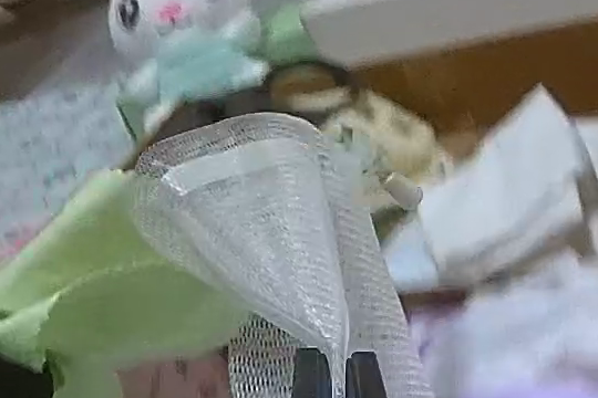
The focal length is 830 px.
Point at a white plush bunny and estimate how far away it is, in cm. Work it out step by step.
Pixel: (183, 24)
Edges: (113, 39), (250, 4)
Size in the image = sqrt((250 - 113)^2 + (39 - 4)^2) = 141 px
Actual size ≈ 11.9 cm
Distance from the camera = focal length * actual size / size in the image = 830 * 11.9 / 141 = 70.0 cm
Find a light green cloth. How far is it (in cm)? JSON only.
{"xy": [85, 304], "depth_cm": 19.8}
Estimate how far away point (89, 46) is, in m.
1.057
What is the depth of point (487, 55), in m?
0.486
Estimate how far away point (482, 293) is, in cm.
29.9
